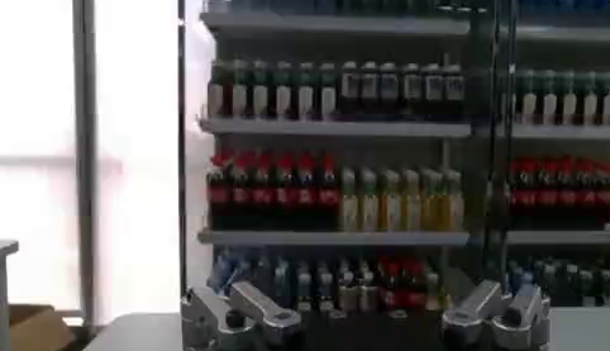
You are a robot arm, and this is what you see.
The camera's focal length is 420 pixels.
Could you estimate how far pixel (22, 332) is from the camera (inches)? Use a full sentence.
The camera is separated from pixel (22, 332) by 67.9 inches.
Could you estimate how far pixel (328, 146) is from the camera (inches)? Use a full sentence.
The camera is separated from pixel (328, 146) by 65.7 inches.
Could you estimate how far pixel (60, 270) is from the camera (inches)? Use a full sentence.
The camera is separated from pixel (60, 270) by 81.5 inches.
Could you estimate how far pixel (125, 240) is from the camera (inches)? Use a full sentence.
The camera is separated from pixel (125, 240) by 80.8 inches.
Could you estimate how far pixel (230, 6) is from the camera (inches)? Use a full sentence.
The camera is separated from pixel (230, 6) by 55.0 inches.
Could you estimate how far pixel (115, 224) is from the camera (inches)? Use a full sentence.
The camera is separated from pixel (115, 224) by 80.6 inches.
